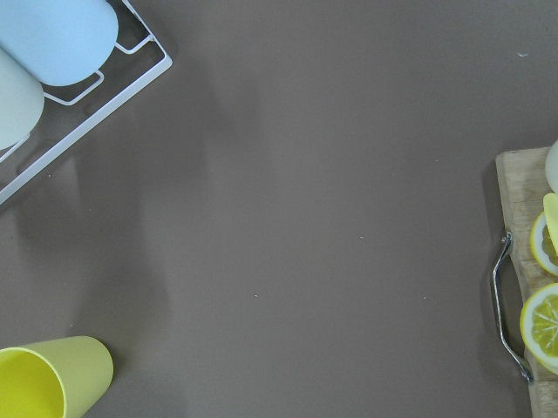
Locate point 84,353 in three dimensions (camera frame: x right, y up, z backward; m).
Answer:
(-0.153, -0.112, -0.318)

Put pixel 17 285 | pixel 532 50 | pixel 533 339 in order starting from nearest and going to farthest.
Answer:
pixel 533 339 → pixel 532 50 → pixel 17 285

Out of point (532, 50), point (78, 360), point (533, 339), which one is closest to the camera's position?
point (533, 339)

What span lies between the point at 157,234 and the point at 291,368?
16.2 cm

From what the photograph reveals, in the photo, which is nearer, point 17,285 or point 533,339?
point 533,339

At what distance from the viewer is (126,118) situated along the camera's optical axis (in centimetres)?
37.0

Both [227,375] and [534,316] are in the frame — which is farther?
[227,375]

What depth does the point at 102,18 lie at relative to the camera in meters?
0.274

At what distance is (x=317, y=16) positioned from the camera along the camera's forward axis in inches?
14.02

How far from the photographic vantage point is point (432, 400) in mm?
319

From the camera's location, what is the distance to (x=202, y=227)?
35.2 centimetres

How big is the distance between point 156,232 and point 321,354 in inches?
6.90

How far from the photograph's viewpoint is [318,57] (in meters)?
0.353

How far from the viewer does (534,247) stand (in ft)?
0.984

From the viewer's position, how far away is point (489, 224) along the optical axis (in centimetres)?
32.5

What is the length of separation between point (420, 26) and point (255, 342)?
302 mm

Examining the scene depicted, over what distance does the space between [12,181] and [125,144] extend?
109 millimetres

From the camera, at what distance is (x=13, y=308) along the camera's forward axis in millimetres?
367

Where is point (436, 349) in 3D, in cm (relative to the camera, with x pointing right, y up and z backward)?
(12.4, -11.0, -32.1)

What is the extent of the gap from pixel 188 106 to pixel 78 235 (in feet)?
0.503

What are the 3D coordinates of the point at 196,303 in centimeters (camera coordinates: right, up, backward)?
(-7.1, -7.9, -34.7)

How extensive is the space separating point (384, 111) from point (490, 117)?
3.34 inches
